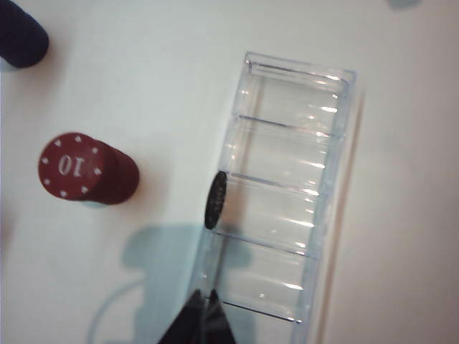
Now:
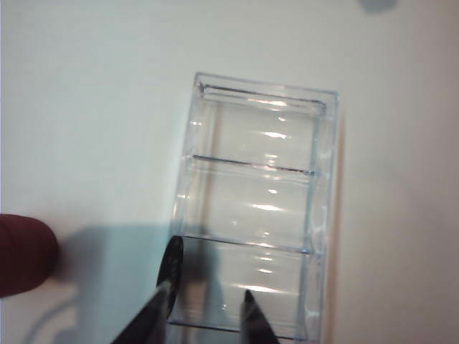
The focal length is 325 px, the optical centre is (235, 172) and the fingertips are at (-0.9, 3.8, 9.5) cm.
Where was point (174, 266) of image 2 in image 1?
[220, 192]
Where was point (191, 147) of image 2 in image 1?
[238, 110]
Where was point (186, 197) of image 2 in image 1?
[232, 146]
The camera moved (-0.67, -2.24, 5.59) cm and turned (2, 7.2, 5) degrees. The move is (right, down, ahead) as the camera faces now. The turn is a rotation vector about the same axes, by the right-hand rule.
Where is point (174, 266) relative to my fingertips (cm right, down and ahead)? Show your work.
Match in image 1: (220, 192)
Lens distortion: small
Corrected for the turn = (220, 192) rotated by (-2, -7.2, -5) degrees = (181, 207)
Shift in y = 207 - 266 = -59 px
Pixels from centre = 207 - 172 = 35 px
Depth = (focal length * move down - pixels from centre * move ahead) / shift = (325 * (-2.24) - 35 * 5.59) / (-59) = (-728 - 195.65) / (-59) = -923.65 / (-59) = 15.7 cm
Right of the camera = (x - centre x) * depth / focal length = (174 - 235) * 15.7 / 325 = -2.9 cm
Down from the camera = (y - centre y) * depth / focal length = (266 - 172) * 15.7 / 325 = 4.5 cm
From the fingertips = (right, down, depth) - fingertips = (-2.9, 4.5, 15.7) - (-0.9, 3.8, 9.5) = (-2.0, 0.7, 6.2) cm
Between the fingers? no
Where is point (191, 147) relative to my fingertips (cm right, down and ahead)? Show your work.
Match in image 1: (238, 110)
Lens distortion: small
Corrected for the turn = (238, 110) rotated by (-2, -7.2, -5) degrees = (192, 123)
Shift in y = 123 - 147 = -24 px
Pixels from centre = 123 - 172 = -49 px
Depth = (focal length * move down - pixels from centre * move ahead) / shift = (325 * (-2.24) - (-49) * 5.59) / (-24) = (-728 - (-273.91)) / (-24) = -454.09 / (-24) = 18.9 cm
Right of the camera = (x - centre x) * depth / focal length = (191 - 235) * 18.9 / 325 = -2.6 cm
Down from the camera = (y - centre y) * depth / focal length = (147 - 172) * 18.9 / 325 = -1.5 cm
From the fingertips = (right, down, depth) - fingertips = (-2.6, -1.5, 18.9) - (-0.9, 3.8, 9.5) = (-1.7, -5.3, 9.4) cm
Between the fingers? no
